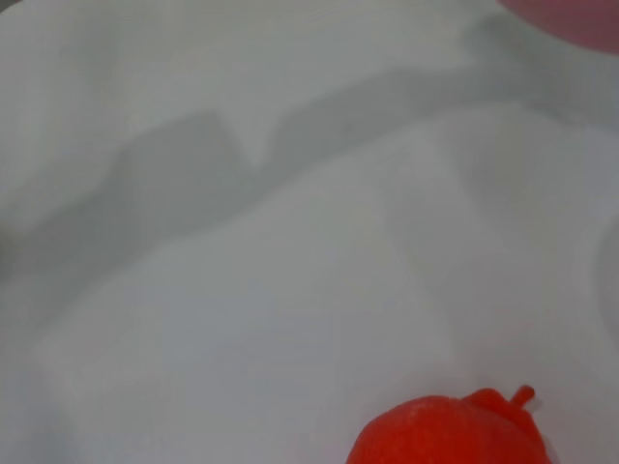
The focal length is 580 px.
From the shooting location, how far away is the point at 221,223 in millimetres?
332

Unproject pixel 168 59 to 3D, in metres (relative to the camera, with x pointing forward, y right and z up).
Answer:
(0.464, -0.116, 0.137)

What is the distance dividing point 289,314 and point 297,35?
25.4 centimetres

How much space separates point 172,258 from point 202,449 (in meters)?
0.112

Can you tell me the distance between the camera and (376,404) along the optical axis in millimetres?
245

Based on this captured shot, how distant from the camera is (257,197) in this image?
341 millimetres

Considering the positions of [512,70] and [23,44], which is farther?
[23,44]

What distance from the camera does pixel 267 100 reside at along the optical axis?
0.402m

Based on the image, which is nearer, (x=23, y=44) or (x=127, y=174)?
(x=127, y=174)

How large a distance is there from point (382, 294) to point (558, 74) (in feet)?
0.610

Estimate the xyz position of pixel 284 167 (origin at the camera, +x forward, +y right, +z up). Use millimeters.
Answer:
(353, -19, 40)

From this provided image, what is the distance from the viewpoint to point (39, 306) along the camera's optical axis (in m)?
0.316

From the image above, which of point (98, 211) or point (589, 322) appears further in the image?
point (98, 211)

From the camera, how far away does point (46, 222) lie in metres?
0.360

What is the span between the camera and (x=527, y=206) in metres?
0.298

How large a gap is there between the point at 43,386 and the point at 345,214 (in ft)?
0.567

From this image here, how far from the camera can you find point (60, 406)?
27.4 centimetres

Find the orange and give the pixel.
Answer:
[450, 436]
